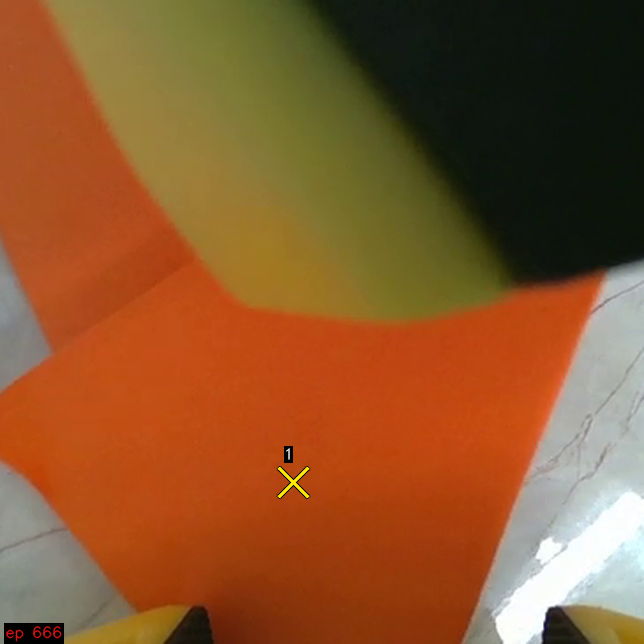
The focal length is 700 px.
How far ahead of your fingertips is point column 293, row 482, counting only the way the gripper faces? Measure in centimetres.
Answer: Estimated 2 cm.
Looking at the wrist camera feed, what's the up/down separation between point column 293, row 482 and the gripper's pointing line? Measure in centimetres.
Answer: Shift 1 cm up to line up.
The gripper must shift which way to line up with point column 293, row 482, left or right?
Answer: Left, as far as I can tell.
